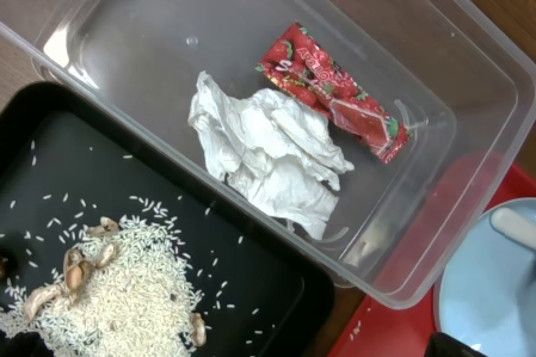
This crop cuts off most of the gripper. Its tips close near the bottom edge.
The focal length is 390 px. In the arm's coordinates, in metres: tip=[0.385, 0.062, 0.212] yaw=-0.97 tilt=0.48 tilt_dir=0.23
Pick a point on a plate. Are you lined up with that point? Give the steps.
Plate: pixel (491, 314)
Spot straight below the gripper: (187, 253)
Gap right in the image ~ 0.287 m
Gap up in the image ~ -0.062 m
Image right, in the arm's axes = (cos(yaw), sin(yaw)) = (cos(-0.97), sin(-0.97)) = (0.565, -0.825)
Image up, in the arm's axes = (-sin(yaw), cos(yaw)) = (0.825, 0.565)
Move = gap right * image right + gap up * image up = 0.287 * (0.565, -0.825) + (-0.062) * (0.825, 0.565) = (0.111, -0.272) m
Goal = tip + move = (0.385, 0.062) + (0.111, -0.272) = (0.496, -0.210) m
Length of the move = sqrt(0.111**2 + (-0.272)**2) = 0.294 m
Lined up (within 0.02 m)? 0.294 >= 0.02, so no
